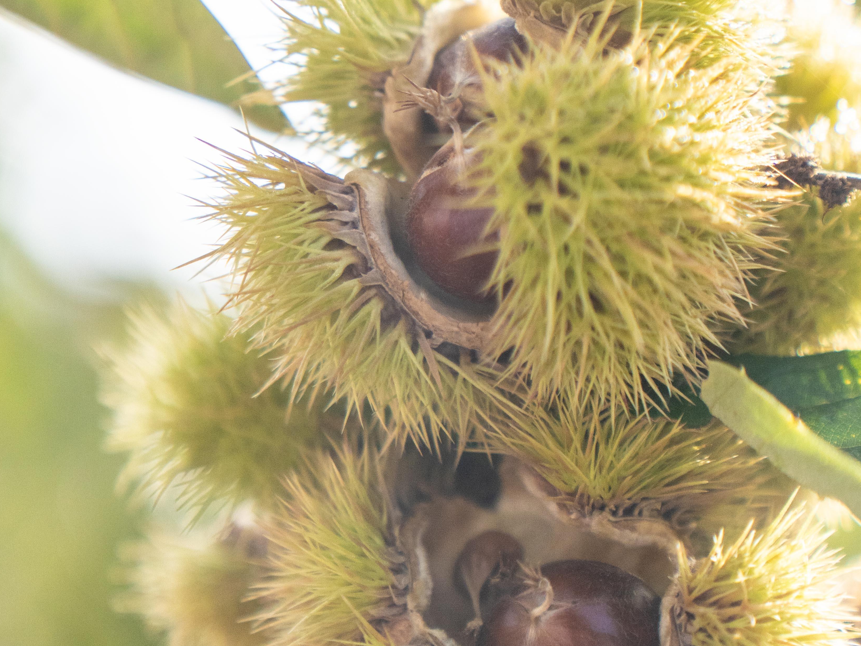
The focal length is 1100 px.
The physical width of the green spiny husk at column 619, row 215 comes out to 2 inches.
